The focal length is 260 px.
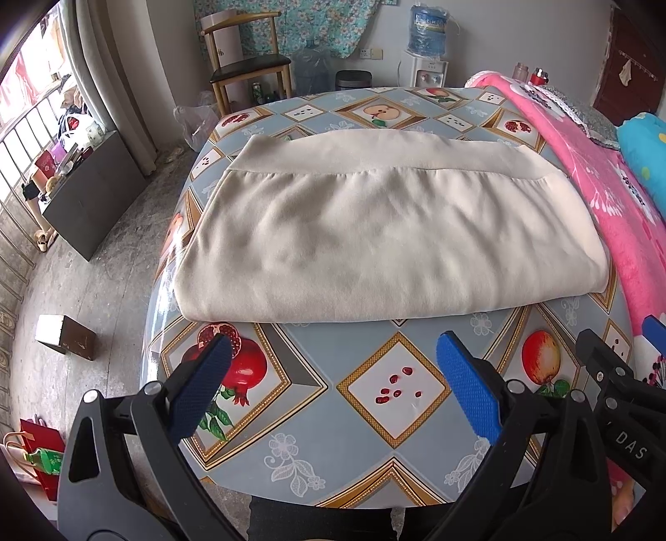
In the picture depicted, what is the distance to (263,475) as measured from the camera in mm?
142

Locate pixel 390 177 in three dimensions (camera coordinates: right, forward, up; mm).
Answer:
(57, 250, 91)

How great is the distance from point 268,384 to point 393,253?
147mm

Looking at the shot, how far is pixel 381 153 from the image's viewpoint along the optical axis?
0.899 feet

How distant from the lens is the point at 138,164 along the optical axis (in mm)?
1019

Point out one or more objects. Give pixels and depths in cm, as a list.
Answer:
- blue bottle [427, 54]: 117.8 cm
- table [316, 458]: 15.0 cm
- large cream-coloured fabric garment [387, 233]: 22.7 cm
- dark seat [250, 67]: 92.0 cm

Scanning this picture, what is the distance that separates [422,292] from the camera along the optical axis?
0.595ft

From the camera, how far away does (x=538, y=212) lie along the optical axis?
23.6cm

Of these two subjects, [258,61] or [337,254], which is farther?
[258,61]

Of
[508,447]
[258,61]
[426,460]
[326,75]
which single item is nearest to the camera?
[508,447]

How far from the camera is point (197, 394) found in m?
0.076

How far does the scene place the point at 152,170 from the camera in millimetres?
1132

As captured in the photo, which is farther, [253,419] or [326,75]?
[326,75]

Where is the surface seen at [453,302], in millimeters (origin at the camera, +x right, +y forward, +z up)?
(89, 177, -28)

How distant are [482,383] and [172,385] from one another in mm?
108

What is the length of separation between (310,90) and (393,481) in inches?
74.40

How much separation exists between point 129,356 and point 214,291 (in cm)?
81.9

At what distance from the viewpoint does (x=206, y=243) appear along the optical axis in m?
0.223
